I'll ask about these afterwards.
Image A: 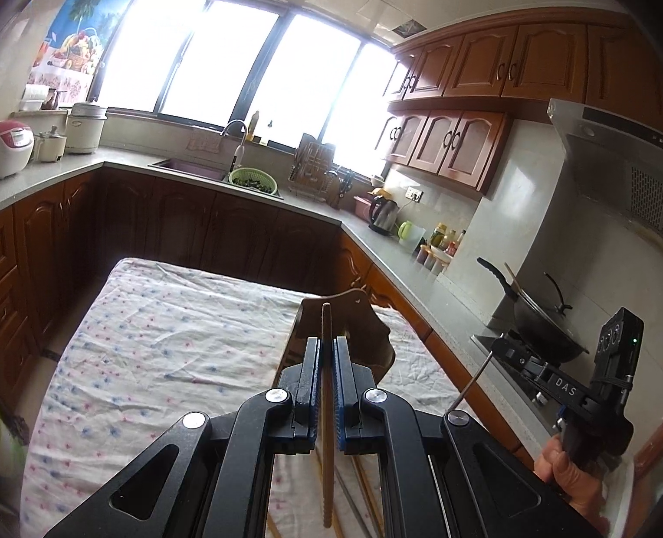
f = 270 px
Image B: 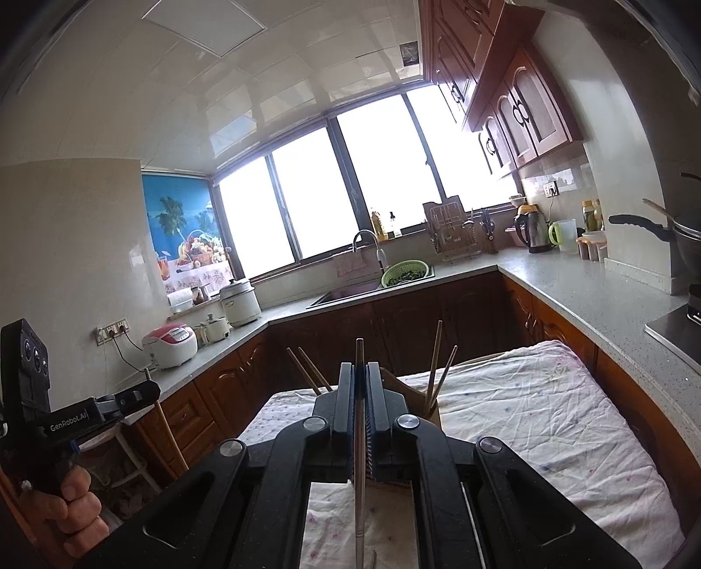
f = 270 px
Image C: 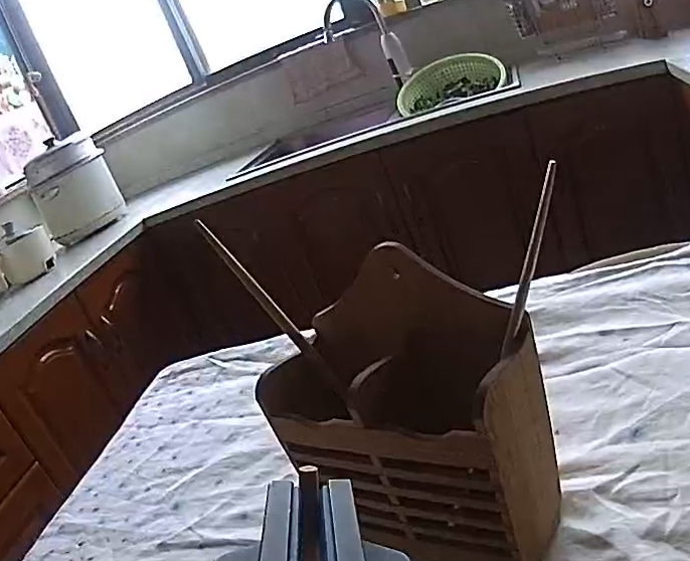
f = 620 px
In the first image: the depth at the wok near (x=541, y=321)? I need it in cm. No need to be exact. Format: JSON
{"value_cm": 58}
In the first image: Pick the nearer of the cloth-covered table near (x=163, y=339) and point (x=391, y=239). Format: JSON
{"value": "cloth-covered table near (x=163, y=339)"}
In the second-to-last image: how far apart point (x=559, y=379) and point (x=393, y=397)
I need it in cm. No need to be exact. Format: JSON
{"value_cm": 51}
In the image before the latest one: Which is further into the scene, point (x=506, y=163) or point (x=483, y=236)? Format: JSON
{"value": "point (x=483, y=236)"}
